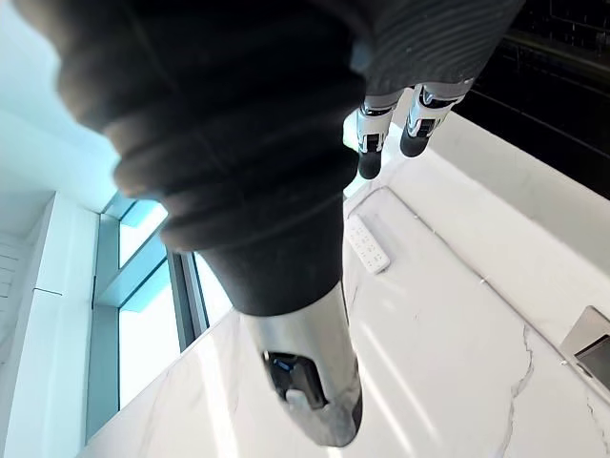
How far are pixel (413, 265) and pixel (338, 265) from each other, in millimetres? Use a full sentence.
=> In the real scene, pixel (413, 265) and pixel (338, 265) are separated by 593 millimetres, point to point.
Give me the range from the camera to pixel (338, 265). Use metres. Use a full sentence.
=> Relative to the camera, pixel (338, 265) sits at a depth of 0.071 metres.
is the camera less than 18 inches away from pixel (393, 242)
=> No.
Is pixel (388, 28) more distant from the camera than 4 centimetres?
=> Yes.
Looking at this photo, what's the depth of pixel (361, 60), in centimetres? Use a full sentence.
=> The z-distance from the camera to pixel (361, 60) is 6.3 centimetres.
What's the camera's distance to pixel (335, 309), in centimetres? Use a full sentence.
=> The distance between the lens and pixel (335, 309) is 7.4 centimetres.
